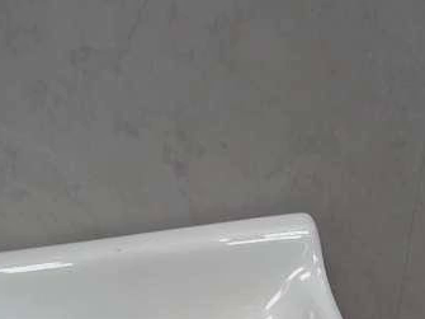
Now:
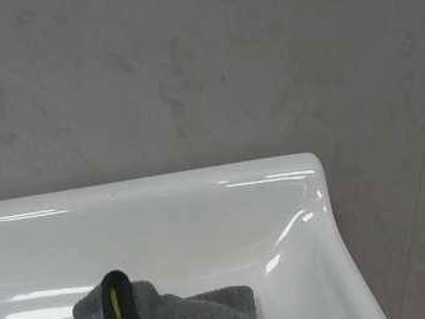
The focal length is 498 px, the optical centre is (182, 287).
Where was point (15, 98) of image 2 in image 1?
[27, 158]
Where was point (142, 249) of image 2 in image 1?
[144, 302]
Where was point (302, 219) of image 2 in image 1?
[299, 278]
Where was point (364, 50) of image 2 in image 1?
[357, 121]
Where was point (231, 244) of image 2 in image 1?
[229, 300]
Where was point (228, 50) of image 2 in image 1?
[230, 119]
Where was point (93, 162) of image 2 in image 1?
[99, 217]
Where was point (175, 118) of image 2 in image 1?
[178, 179]
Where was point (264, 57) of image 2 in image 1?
[263, 126]
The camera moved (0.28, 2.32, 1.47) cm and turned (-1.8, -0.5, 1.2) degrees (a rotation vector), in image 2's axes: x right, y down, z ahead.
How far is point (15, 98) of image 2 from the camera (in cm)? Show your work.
Same point in image 1: (27, 158)
Lens distortion: small
Corrected for the turn = (27, 158) rotated by (1.8, 0.5, -1.2) degrees = (28, 145)
Shift in y = 145 - 98 = 47 px
Pixels from centre = 145 - 287 = -142 px
Depth = (focal length · move down - pixels from centre · move ahead) / shift = (498 · 2.32 - (-142) · 1.47) / 47 = (1155.36 - (-208.74)) / 47 = 1364.1 / 47 = 29.0 cm
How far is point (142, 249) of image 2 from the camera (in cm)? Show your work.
Same point in image 1: (144, 302)
Lens distortion: small
Corrected for the turn = (144, 302) rotated by (1.8, 0.5, -1.2) degrees = (149, 287)
Shift in y = 287 - 249 = 38 px
Pixels from centre = 287 - 287 = 0 px
Depth = (focal length · move down - pixels from centre · move ahead) / shift = (498 · 2.32 - 0 · 1.47) / 38 = (1155.36 - 0) / 38 = 1155.36 / 38 = 30.4 cm
